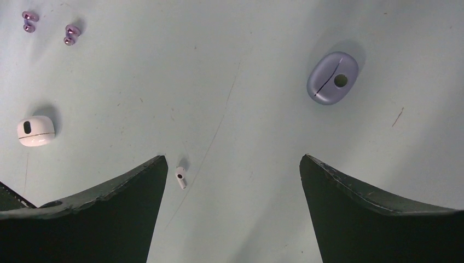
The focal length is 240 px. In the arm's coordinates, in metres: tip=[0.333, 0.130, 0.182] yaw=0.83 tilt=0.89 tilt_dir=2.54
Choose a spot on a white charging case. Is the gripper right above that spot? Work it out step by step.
White charging case: at (36, 130)
Where the gripper would land: (254, 144)
Offset right in the picture ~ -0.321 m
Offset up in the picture ~ 0.019 m
Picture right, in the arm's axes = (cos(yaw), sin(yaw)) = (cos(0.83), sin(0.83)) = (0.675, 0.738)
Picture up, in the arm's axes = (-sin(yaw), cos(yaw)) = (-0.738, 0.675)
Move = offset right * picture right + offset up * picture up = -0.321 * (0.675, 0.738) + 0.019 * (-0.738, 0.675) = (-0.231, -0.224) m
Target = tip + move = (0.333, 0.130) + (-0.231, -0.224) = (0.102, -0.094) m
Distance to move = sqrt((-0.231)**2 + (-0.224)**2) = 0.322 m
Lined up (within 0.02 m)? 0.322 >= 0.02, so no
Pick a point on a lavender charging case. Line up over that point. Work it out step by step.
Lavender charging case: at (335, 71)
Where the gripper would land: (254, 144)
Offset right in the picture ~ 0.096 m
Offset up in the picture ~ 0.086 m
Picture right, in the arm's axes = (cos(yaw), sin(yaw)) = (cos(0.83), sin(0.83)) = (0.675, 0.738)
Picture up, in the arm's axes = (-sin(yaw), cos(yaw)) = (-0.738, 0.675)
Move = offset right * picture right + offset up * picture up = 0.096 * (0.675, 0.738) + 0.086 * (-0.738, 0.675) = (0.001, 0.129) m
Target = tip + move = (0.333, 0.130) + (0.001, 0.129) = (0.334, 0.259) m
Distance to move = sqrt(0.001**2 + 0.129**2) = 0.129 m
Already lined up (within 0.02 m)? 0.129 >= 0.02, so no
